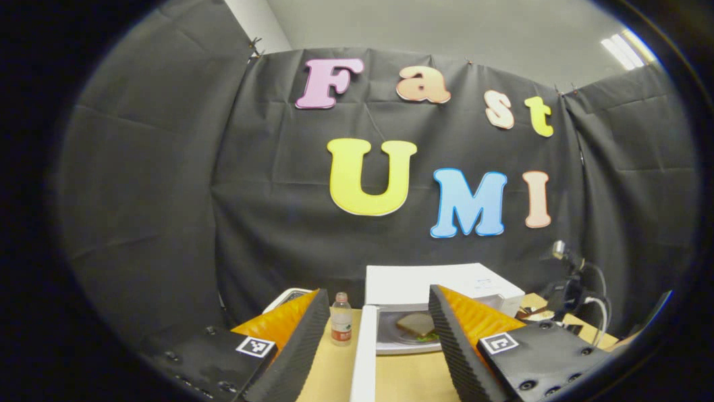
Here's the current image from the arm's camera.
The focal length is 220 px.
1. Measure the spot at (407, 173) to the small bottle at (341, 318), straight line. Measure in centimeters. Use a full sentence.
The estimated distance from the small bottle at (341, 318) to the spot at (407, 173) is 62.2 cm.
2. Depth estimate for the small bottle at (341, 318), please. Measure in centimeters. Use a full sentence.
Measured from the camera, the small bottle at (341, 318) is 53.2 cm away.
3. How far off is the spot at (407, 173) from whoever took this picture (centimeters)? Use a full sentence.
Relative to the camera, the spot at (407, 173) sits at a depth of 80.5 cm.
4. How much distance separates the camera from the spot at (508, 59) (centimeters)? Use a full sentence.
From where the picture was taken, the spot at (508, 59) is about 137.9 cm away.
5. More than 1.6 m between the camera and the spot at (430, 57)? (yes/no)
no
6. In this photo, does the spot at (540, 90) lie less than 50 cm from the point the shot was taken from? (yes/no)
no
